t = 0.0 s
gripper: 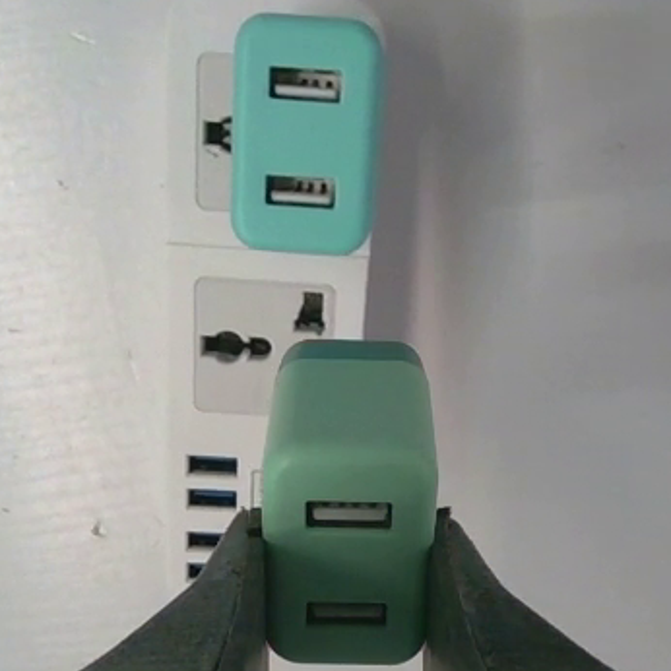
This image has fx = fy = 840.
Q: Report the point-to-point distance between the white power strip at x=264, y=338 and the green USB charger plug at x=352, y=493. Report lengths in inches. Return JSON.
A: {"value_in": 3.3}
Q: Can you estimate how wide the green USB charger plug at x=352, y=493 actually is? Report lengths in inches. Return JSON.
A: {"value_in": 1.0}
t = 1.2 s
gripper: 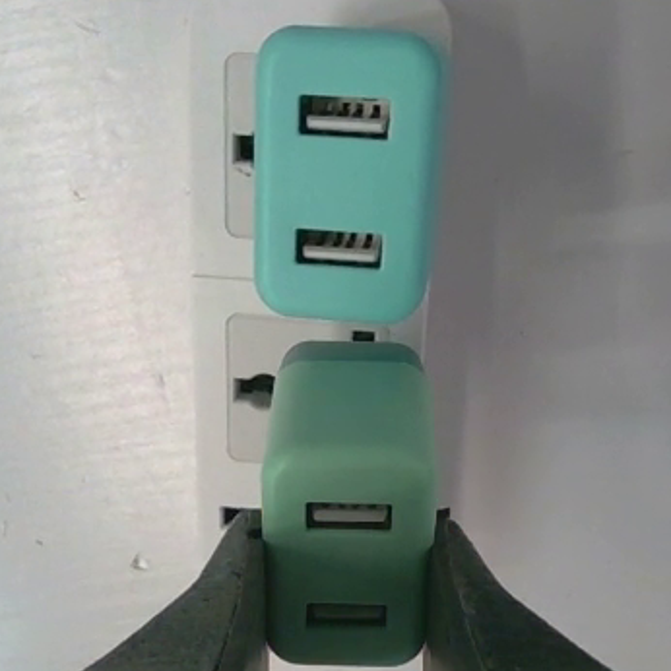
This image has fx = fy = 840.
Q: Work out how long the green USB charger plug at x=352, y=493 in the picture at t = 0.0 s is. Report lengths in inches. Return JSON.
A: {"value_in": 2.1}
